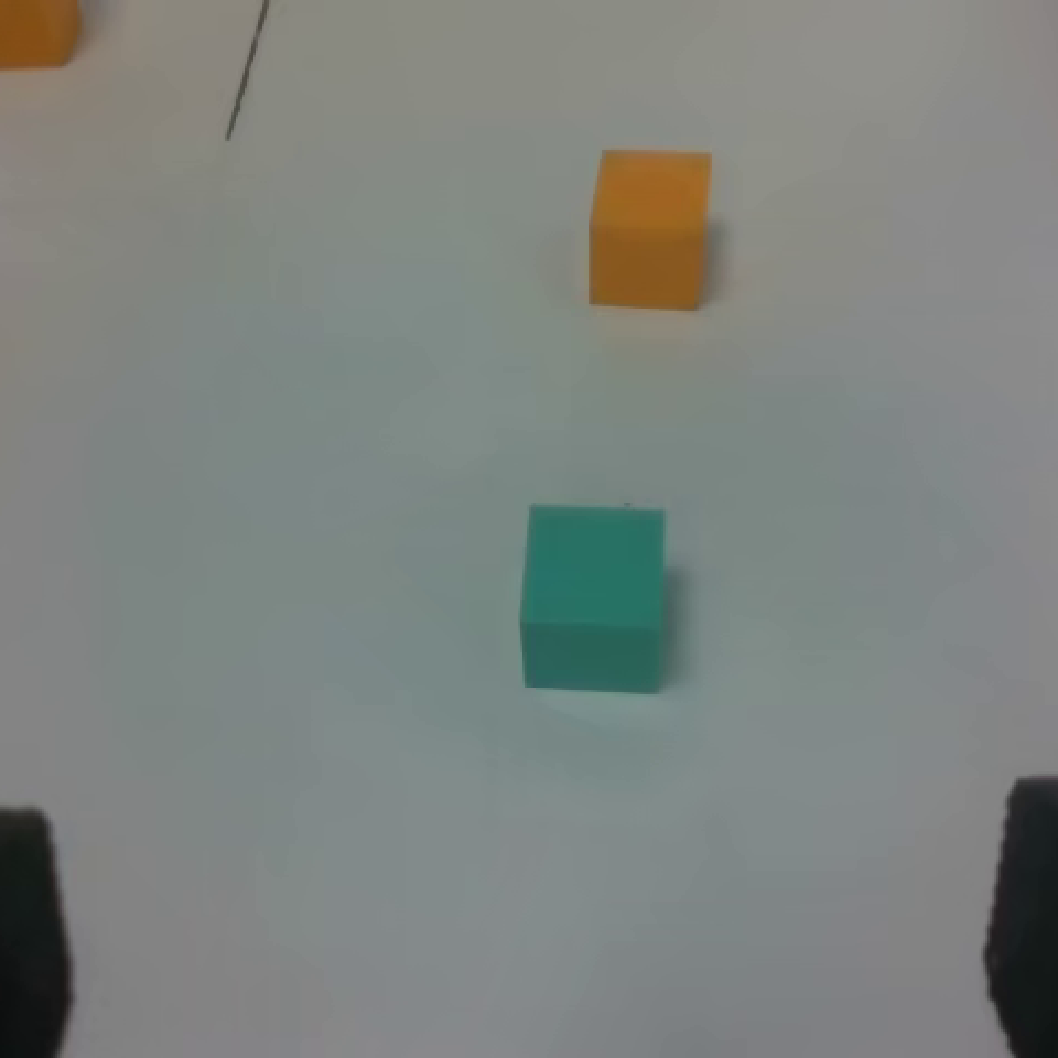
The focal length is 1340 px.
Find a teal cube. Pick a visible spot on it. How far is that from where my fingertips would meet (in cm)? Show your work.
Where the fingertips would meet: pixel (497, 865), depth ~ 12.0 cm
Teal cube: pixel (594, 596), depth ~ 38.7 cm
Forward = object depth - fingertip depth = 38.7 - 12.0 = 26.7 cm
Right of the fingertips ~ 3.3 cm
Down from the fingertips ~ -1.1 cm
Straight-line distance = sqrt(forward**2 + right**2 + down**2) = sqrt(26.7**2 + 3.3**2 + (-1.1)**2) = 26.9 cm
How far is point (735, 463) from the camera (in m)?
0.46
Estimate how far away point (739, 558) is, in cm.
43.8
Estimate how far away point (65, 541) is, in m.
0.46
